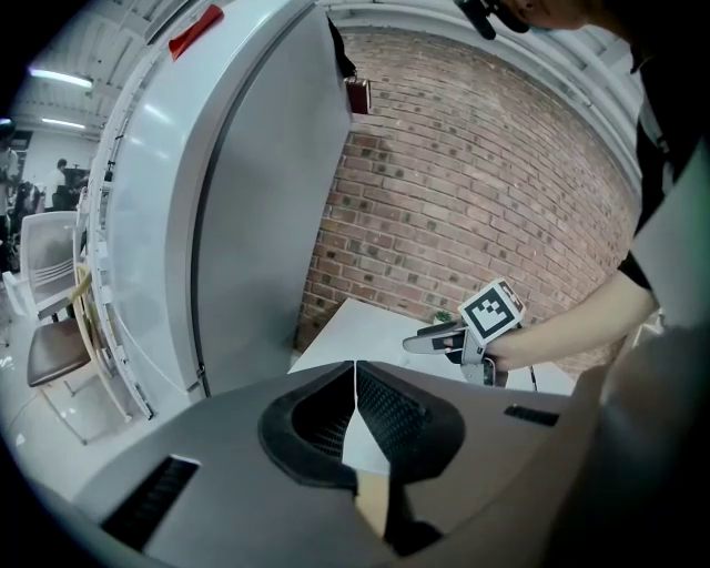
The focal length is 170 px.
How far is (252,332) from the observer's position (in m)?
0.386

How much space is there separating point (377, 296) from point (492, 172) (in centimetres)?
77.6

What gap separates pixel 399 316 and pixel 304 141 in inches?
27.34

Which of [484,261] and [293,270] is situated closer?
[293,270]

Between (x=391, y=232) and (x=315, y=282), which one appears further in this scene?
(x=315, y=282)

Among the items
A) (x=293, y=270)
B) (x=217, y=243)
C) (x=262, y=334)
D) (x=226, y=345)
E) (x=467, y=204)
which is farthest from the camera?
(x=467, y=204)

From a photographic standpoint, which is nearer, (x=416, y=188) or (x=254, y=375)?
(x=254, y=375)

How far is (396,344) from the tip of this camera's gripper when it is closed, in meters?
0.409

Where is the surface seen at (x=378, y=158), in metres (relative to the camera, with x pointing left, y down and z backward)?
(-0.108, -0.527, -0.617)

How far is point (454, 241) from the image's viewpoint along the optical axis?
63.3 centimetres

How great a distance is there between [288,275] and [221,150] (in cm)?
39.5

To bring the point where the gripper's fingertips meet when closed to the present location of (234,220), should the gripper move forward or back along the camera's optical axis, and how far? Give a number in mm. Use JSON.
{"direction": "forward", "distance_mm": 128}

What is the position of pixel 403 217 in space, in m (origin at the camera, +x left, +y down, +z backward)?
(-0.204, -0.262, -0.651)

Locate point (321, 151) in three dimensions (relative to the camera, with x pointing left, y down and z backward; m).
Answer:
(0.096, -0.390, -0.425)

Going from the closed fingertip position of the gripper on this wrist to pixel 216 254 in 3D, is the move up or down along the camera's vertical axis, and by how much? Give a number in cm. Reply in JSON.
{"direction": "up", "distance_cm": 9.7}

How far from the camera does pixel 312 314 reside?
79.4 cm

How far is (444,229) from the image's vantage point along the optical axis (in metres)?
0.631

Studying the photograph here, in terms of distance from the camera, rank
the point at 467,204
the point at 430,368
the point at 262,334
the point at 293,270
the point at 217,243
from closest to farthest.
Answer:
the point at 217,243 < the point at 430,368 < the point at 262,334 < the point at 293,270 < the point at 467,204

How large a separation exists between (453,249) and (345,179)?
0.544 meters

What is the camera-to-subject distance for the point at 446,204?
24.05 inches

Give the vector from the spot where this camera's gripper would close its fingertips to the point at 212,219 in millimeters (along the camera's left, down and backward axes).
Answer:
(212, -145, -84)

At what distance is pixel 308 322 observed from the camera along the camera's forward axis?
80.5cm

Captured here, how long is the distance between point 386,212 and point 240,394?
711 mm

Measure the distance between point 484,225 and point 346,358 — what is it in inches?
29.55

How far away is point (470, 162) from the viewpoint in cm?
55.4

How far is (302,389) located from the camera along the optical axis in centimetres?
6.9

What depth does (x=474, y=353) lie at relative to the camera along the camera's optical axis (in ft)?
0.657
